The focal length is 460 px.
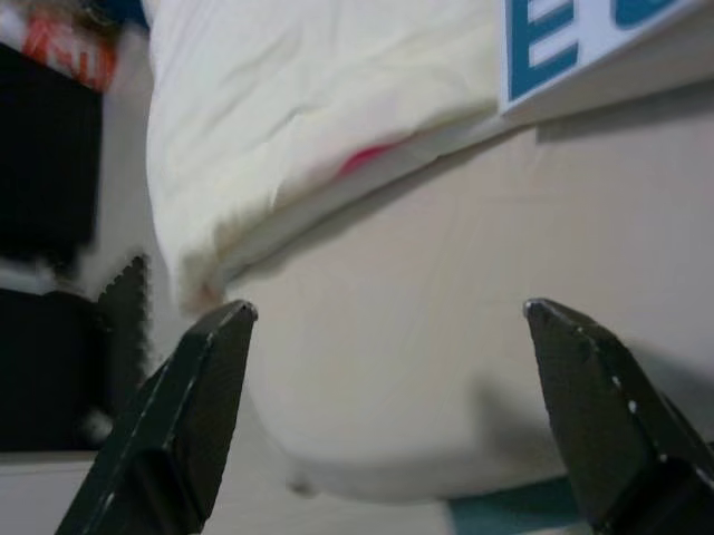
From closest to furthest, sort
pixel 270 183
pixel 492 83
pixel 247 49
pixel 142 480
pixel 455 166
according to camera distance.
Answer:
pixel 142 480
pixel 492 83
pixel 455 166
pixel 270 183
pixel 247 49

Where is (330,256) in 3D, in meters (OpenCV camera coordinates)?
(-0.015, -0.003, 0.230)

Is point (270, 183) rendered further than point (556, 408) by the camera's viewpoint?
Yes

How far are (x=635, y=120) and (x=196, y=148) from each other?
0.224 metres

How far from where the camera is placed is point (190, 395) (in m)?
0.072

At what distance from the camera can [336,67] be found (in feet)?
0.680

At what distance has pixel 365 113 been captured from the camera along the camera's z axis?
19.4 cm

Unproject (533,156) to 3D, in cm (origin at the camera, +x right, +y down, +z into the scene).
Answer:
(6.6, -4.0, 17.1)

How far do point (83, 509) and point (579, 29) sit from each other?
0.159 meters

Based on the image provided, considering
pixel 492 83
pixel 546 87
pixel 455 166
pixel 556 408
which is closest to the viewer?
pixel 556 408

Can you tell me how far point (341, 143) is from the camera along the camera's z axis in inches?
7.82

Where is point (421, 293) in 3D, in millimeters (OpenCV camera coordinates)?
(26, 13, 196)

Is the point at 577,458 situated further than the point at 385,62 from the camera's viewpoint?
No

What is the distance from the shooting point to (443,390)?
0.606 feet

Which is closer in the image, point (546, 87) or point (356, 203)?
point (546, 87)

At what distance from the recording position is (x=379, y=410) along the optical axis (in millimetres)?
203

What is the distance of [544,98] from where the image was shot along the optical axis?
14.7 centimetres

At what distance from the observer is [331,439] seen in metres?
0.219

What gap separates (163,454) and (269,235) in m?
0.176

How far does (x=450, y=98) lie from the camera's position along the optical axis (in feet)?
0.577

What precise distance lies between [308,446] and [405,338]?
8.2 cm

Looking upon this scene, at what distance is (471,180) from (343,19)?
99mm
